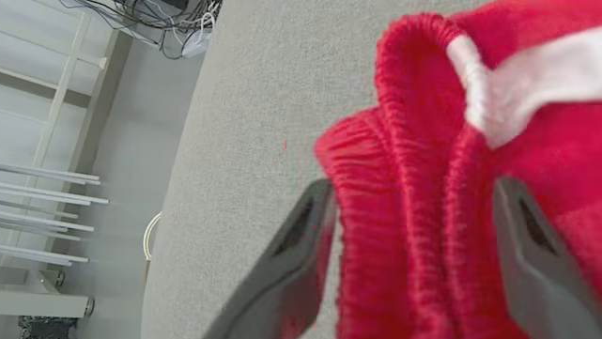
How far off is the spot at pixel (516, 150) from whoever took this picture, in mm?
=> 111
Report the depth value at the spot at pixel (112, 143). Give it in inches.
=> 100.6
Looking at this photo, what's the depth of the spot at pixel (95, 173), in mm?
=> 2640
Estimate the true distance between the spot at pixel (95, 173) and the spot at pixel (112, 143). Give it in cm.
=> 20.3
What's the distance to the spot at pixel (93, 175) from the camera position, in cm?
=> 265.0
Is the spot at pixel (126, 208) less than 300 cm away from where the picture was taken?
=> Yes
